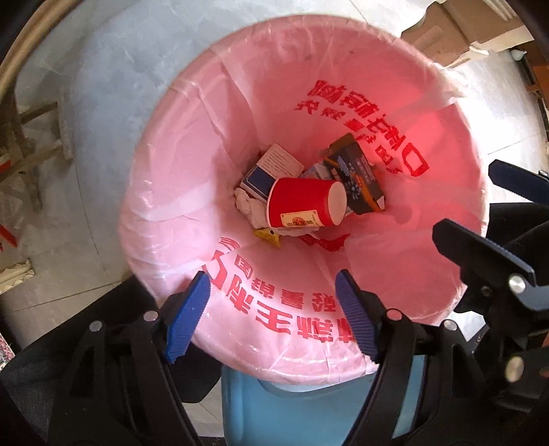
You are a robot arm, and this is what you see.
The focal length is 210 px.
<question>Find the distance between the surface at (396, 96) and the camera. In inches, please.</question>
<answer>~5.4 inches.</answer>
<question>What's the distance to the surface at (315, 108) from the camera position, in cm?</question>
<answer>~20.5 centimeters.</answer>
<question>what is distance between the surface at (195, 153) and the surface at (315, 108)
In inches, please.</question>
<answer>~5.7 inches.</answer>
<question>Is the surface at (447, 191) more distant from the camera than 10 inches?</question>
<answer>No.</answer>
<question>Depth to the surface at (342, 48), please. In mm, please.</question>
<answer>~103 millimeters.</answer>
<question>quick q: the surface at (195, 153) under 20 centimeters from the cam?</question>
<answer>Yes.</answer>
